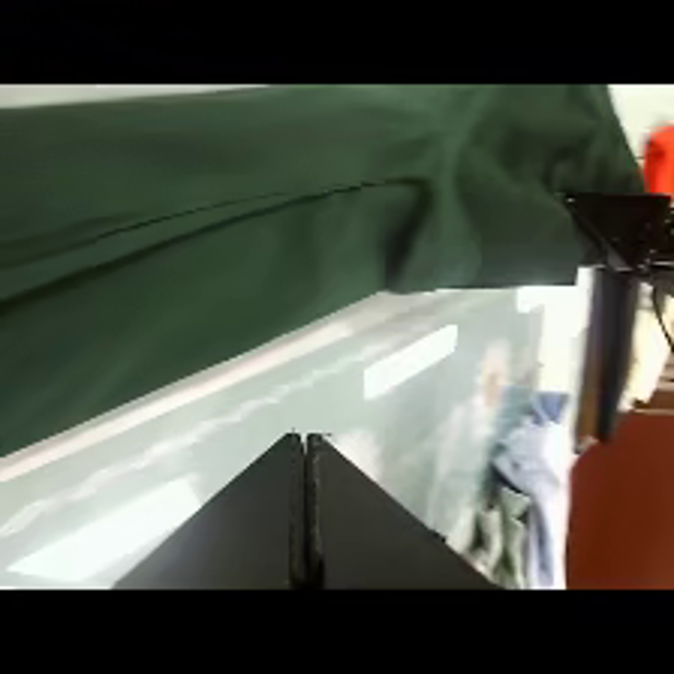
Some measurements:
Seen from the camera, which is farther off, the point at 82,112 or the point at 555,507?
the point at 555,507
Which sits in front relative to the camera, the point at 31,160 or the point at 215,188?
the point at 31,160
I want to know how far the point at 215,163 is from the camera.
approximately 33.6 cm
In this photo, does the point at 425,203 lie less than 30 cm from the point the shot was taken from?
no
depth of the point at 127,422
approximately 33.3 cm
